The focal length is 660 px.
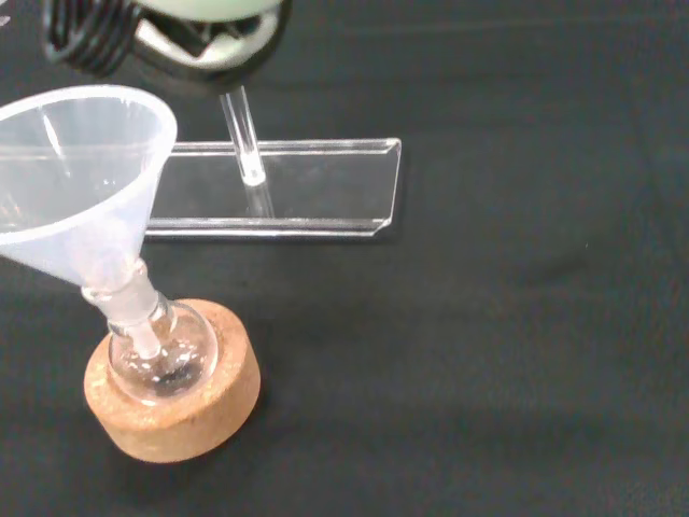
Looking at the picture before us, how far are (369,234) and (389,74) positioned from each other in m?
0.210

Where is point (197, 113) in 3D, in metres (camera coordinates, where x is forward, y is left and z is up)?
(0.552, 0.125, 0.122)

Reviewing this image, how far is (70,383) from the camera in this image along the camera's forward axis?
354 millimetres

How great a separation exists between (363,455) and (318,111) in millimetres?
315

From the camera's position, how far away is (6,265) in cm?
43.3

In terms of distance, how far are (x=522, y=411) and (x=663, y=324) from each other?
9.2 cm

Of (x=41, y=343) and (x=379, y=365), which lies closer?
(x=379, y=365)

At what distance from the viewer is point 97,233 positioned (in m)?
0.217

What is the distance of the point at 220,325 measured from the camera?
33.2cm

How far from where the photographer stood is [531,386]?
1.050 feet

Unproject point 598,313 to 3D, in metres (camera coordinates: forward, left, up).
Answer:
(0.348, -0.132, -0.029)

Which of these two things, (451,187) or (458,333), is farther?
(451,187)

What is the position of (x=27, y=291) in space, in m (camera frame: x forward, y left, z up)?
(0.412, 0.199, -0.020)

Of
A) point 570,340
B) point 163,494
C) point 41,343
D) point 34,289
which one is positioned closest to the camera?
point 163,494

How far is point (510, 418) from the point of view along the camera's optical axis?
1.011ft

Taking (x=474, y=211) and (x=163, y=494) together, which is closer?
(x=163, y=494)

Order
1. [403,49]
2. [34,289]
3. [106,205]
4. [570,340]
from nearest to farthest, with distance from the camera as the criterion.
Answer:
1. [106,205]
2. [570,340]
3. [34,289]
4. [403,49]

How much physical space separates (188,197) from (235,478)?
226 mm

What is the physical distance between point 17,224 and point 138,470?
0.432ft

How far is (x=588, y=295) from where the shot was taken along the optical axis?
1.175 feet

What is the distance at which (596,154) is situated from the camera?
45.1 cm

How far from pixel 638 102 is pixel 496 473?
327 millimetres

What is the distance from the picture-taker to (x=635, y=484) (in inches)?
10.98
